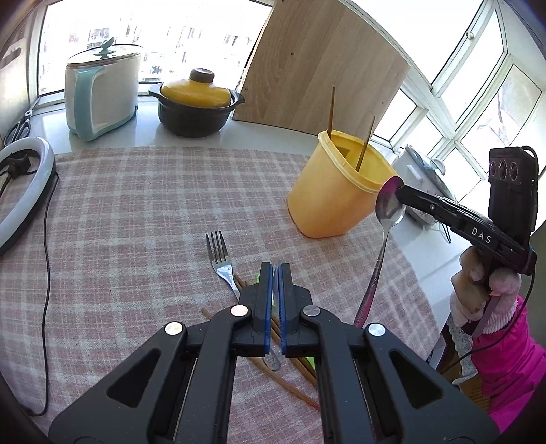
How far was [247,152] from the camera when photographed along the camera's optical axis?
0.409 m

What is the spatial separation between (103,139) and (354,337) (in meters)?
0.442

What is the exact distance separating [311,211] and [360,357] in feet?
0.813

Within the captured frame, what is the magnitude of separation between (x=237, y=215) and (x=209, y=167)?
0.107m

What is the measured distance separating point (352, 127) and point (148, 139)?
2.084 ft

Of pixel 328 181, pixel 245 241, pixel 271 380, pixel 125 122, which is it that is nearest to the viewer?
pixel 271 380

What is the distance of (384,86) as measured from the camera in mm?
554

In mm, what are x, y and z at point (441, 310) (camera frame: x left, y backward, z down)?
(-437, -374, 246)

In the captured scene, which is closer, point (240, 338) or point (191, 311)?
point (240, 338)

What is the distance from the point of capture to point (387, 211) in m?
0.193

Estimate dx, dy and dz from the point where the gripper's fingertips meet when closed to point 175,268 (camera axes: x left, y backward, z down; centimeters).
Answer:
(11.2, -8.8, 2.6)

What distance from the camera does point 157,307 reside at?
7.17 inches

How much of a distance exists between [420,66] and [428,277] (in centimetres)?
93.0

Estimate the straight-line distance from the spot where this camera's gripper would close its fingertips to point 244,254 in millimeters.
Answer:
145

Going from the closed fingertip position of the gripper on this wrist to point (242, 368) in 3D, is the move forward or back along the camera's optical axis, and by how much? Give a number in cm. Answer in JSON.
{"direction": "forward", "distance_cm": 4.8}

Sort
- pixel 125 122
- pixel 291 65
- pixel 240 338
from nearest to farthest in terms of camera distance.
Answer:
pixel 240 338
pixel 125 122
pixel 291 65

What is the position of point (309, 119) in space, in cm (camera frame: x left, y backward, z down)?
(-10.7, -57.0, -28.5)

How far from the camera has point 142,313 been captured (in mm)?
171

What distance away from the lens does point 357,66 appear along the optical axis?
1.534 feet

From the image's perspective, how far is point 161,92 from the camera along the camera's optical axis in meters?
0.297

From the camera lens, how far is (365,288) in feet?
1.042

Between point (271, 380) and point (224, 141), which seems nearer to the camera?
point (271, 380)

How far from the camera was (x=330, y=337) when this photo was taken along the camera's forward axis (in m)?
0.062

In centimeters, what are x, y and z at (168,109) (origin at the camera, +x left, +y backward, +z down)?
(18.6, -30.6, -18.9)

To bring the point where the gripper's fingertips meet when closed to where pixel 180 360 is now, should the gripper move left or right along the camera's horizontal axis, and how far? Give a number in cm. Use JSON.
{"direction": "left", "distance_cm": 3.2}

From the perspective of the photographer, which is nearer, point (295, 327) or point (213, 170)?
point (295, 327)

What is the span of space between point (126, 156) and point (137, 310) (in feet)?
0.807
